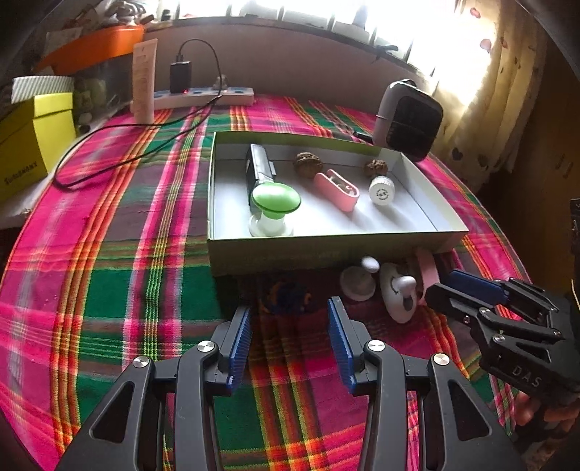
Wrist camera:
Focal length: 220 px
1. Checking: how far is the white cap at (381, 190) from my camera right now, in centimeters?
around 21.0 cm
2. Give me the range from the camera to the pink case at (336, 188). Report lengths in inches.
around 7.7 in
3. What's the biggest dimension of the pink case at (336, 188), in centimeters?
around 4.7 cm
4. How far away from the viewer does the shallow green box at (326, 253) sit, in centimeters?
around 14.0 cm
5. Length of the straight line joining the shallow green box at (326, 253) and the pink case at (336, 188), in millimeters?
around 83 mm
